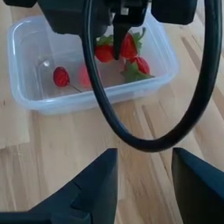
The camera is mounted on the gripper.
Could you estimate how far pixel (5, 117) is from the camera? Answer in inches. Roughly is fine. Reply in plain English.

In this image, the depth of pixel (5, 117) is roughly 12 inches.

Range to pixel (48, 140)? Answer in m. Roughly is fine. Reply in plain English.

The camera sees pixel (48, 140) at a depth of 0.28 meters.

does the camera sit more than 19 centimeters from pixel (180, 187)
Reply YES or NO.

NO

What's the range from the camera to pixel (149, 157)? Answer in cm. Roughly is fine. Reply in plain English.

The depth of pixel (149, 157) is 28 centimeters.

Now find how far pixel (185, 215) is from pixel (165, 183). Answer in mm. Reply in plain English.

Between pixel (165, 183) and pixel (185, 215), the distance is 184 millimeters.

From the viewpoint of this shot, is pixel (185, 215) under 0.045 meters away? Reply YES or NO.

NO

